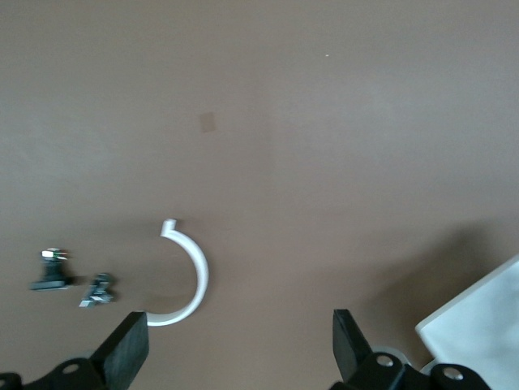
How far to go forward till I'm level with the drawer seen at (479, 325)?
21.8cm in the pointing direction.

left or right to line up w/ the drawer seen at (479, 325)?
Right, judging by the image.

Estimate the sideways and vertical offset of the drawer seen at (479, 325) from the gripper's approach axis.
It's 28.3cm to the right and 11.6cm down.

